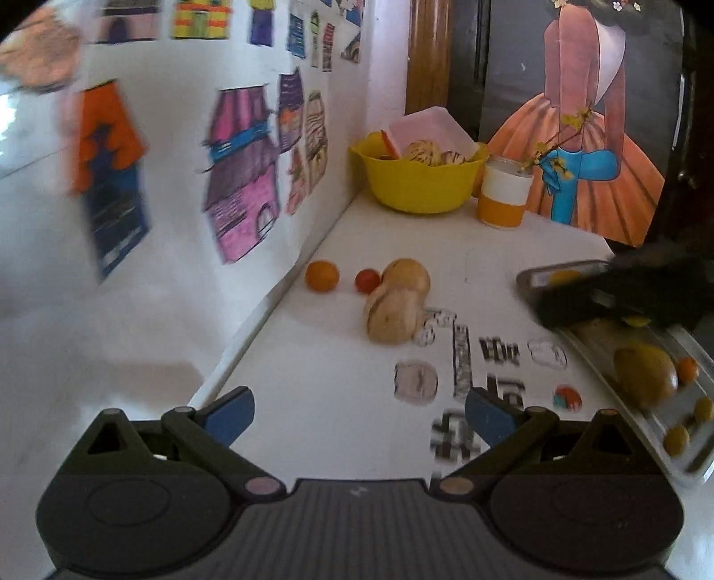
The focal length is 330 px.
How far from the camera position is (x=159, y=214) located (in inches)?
5.31

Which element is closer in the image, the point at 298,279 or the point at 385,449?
the point at 385,449

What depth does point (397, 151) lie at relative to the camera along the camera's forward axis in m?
0.42

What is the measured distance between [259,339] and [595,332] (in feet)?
1.09

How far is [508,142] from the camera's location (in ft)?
2.30

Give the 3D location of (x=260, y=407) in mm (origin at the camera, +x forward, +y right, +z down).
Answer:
(210, -67, 66)

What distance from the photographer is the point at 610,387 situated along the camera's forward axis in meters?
0.22

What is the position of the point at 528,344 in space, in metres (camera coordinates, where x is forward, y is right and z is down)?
(0.275, 0.154, 0.032)

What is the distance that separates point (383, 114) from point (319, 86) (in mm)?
310

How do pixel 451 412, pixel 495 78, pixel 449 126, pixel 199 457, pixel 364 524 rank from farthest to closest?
pixel 495 78 > pixel 449 126 > pixel 451 412 > pixel 199 457 > pixel 364 524

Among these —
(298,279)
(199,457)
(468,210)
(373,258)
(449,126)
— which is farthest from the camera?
(468,210)

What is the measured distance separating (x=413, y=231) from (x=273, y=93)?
29.7 centimetres

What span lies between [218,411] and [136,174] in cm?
10.8

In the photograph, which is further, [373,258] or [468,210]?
[468,210]

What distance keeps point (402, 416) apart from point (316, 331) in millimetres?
105

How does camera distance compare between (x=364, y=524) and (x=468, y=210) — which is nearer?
(x=364, y=524)

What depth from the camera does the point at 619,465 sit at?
0.171 ft

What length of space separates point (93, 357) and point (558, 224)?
26.87 inches

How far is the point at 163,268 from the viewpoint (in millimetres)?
145

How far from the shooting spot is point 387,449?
0.629ft

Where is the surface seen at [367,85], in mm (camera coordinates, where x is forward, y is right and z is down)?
(498, 14, -402)

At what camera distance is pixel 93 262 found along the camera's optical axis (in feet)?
0.34

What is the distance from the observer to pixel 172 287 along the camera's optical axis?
0.15 meters
